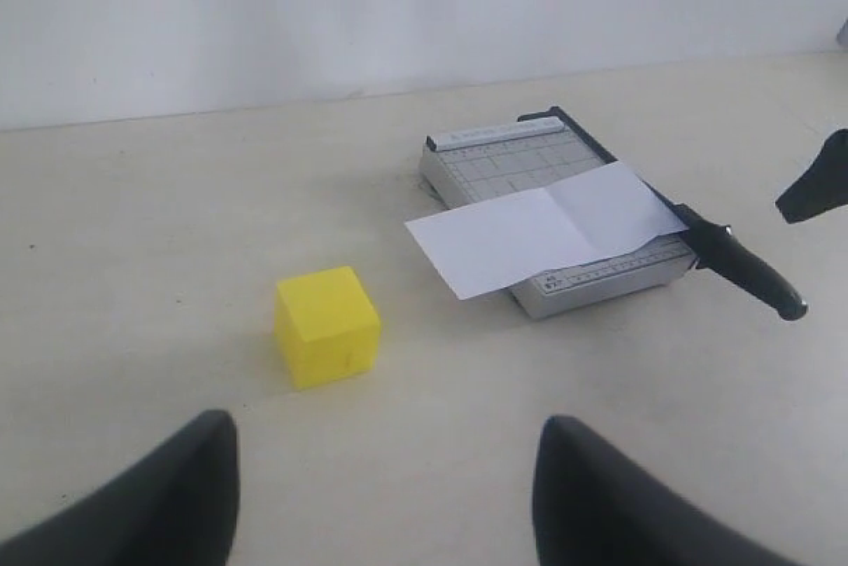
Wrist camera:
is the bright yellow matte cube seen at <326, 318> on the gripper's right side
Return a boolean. False
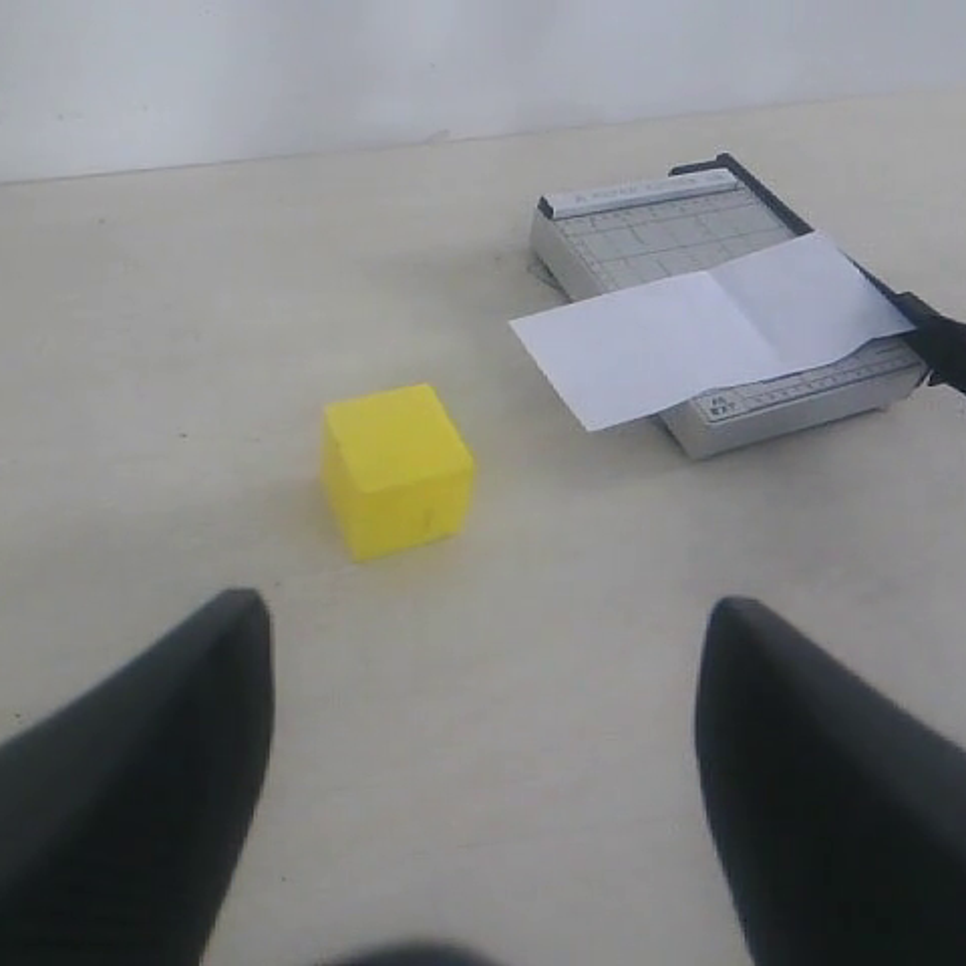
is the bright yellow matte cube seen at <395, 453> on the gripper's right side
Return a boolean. False
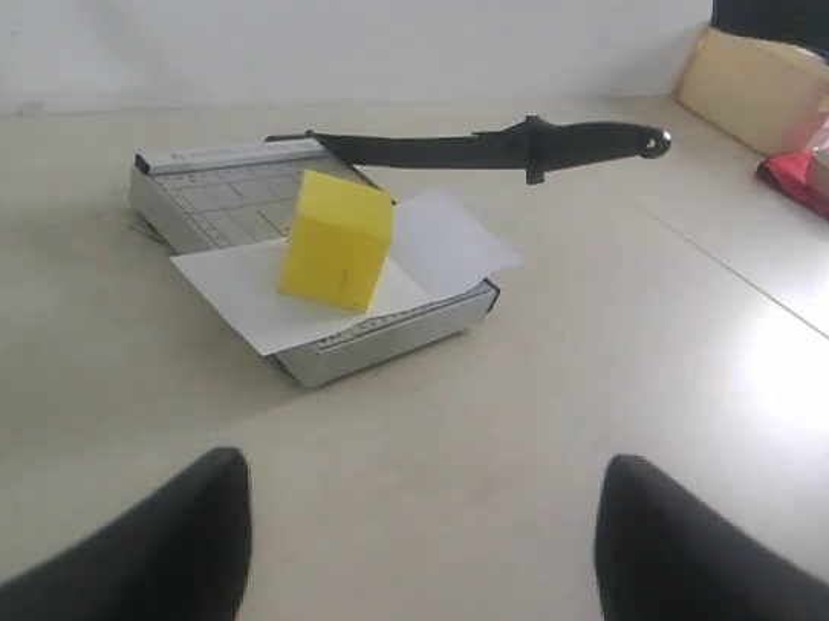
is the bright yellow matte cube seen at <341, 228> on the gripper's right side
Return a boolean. False
